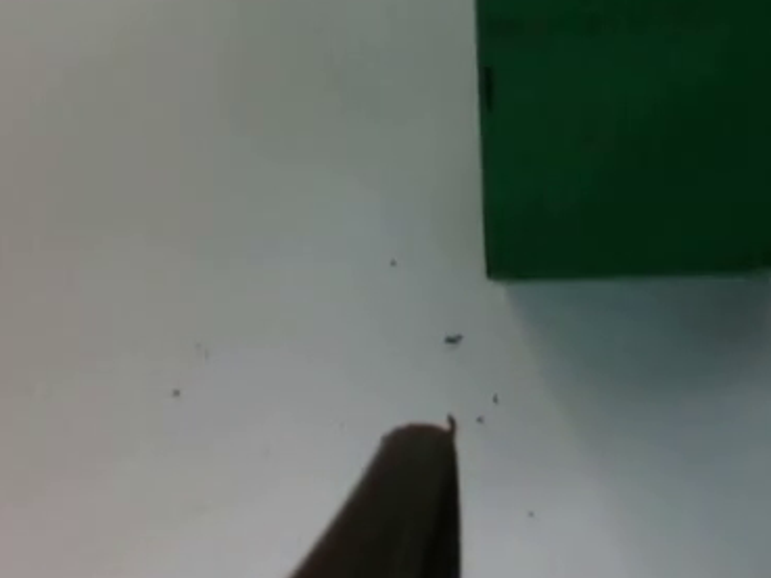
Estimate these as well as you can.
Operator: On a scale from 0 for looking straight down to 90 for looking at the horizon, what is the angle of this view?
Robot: 6°
